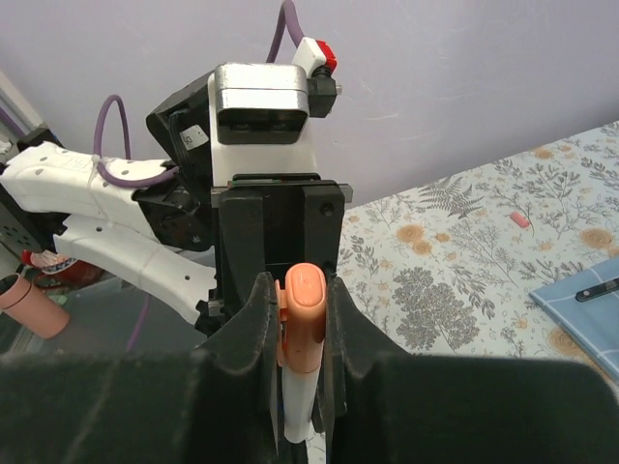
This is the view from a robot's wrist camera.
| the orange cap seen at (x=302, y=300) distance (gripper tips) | 0.029 meters |
